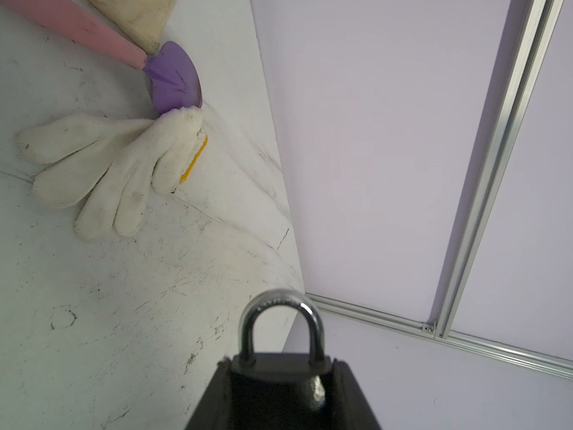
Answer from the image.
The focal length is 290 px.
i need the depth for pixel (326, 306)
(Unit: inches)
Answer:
Around 35.4 in.
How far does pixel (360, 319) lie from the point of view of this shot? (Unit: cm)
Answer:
Around 86.1 cm.
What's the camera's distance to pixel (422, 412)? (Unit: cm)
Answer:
Around 67.7 cm.
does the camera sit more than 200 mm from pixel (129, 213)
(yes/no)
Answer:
Yes.
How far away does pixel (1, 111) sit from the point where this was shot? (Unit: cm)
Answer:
Around 20.1 cm.
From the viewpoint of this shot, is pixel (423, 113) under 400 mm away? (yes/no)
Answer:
No.
